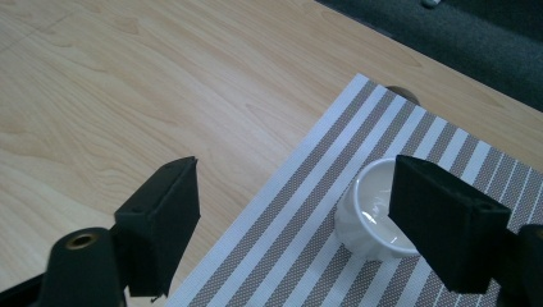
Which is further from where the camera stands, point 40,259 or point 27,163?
point 27,163

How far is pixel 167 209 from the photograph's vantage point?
0.239ft

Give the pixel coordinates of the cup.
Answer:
(374,211)

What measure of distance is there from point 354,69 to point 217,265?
24.7 centimetres

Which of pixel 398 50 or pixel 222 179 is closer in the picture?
pixel 222 179

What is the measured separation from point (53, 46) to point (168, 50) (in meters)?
0.136

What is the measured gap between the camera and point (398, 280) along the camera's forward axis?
0.219 m

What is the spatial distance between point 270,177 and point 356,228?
0.319 ft

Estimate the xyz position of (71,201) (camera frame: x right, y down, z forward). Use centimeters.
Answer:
(-17.6, 4.2, 24.4)

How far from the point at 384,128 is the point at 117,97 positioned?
0.280m

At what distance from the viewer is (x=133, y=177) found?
25.4 centimetres

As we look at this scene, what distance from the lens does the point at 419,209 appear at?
0.084 metres

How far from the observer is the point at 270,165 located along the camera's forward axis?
0.261 m

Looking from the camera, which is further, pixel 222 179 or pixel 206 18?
pixel 206 18

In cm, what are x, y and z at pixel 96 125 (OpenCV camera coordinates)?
(-17.5, -2.9, 27.8)

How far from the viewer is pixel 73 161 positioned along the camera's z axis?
261mm

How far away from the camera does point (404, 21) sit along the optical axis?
121.1cm

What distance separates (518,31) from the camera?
118.4 cm
